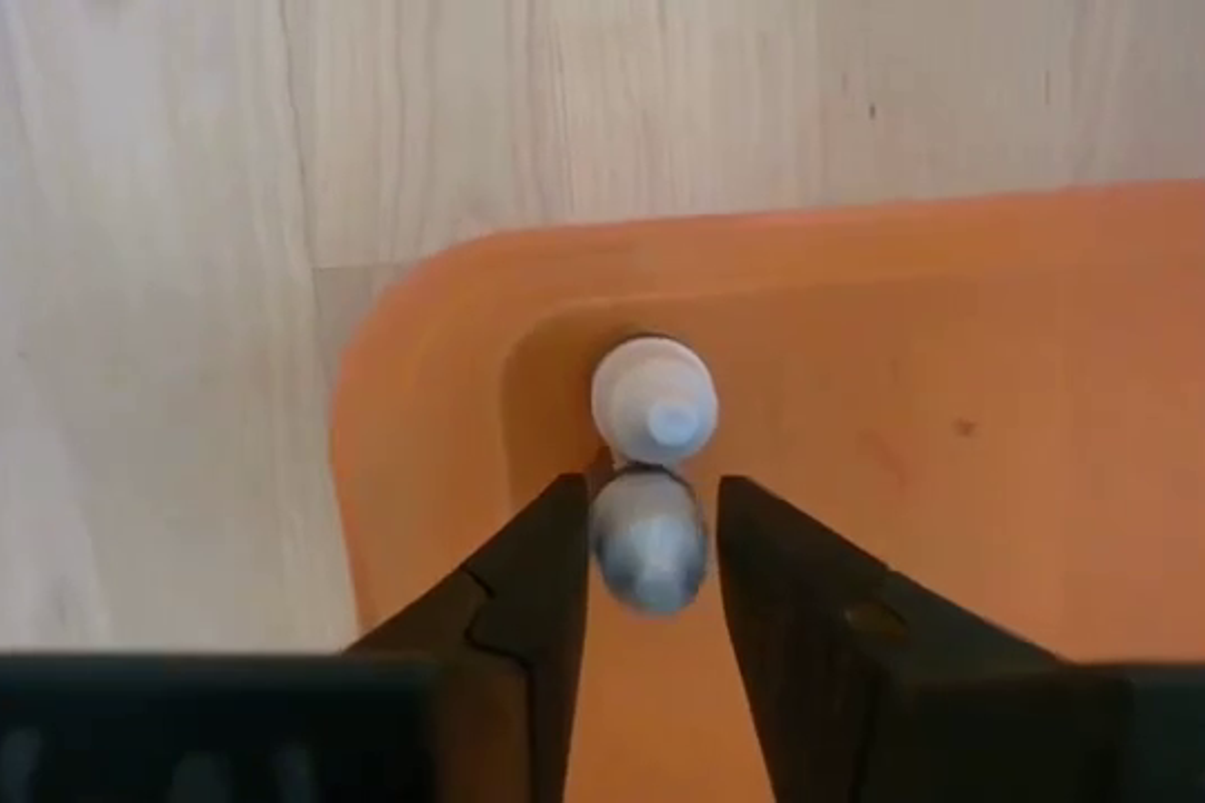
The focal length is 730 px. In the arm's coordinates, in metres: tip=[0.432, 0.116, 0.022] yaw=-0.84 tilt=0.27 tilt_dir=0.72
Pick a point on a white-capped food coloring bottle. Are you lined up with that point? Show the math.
White-capped food coloring bottle: at (654, 402)
Where the gripper would land: (660, 526)
Error right in the image ~ 0.000 m
Error up in the image ~ 0.019 m
Image right, in the arm's axes = (cos(yaw), sin(yaw)) = (cos(-0.84), sin(-0.84)) = (0.667, -0.745)
Image up, in the arm's axes = (-sin(yaw), cos(yaw)) = (0.745, 0.667)
Move = error right * image right + error up * image up = 0.000 * (0.667, -0.745) + 0.019 * (0.745, 0.667) = (0.014, 0.013) m
Target = tip + move = (0.432, 0.116) + (0.014, 0.013) = (0.446, 0.129) m
Length of the move = sqrt(0.014**2 + 0.013**2) = 0.019 m
Lined up (within 0.02 m)? 0.019 < 0.02, so yes
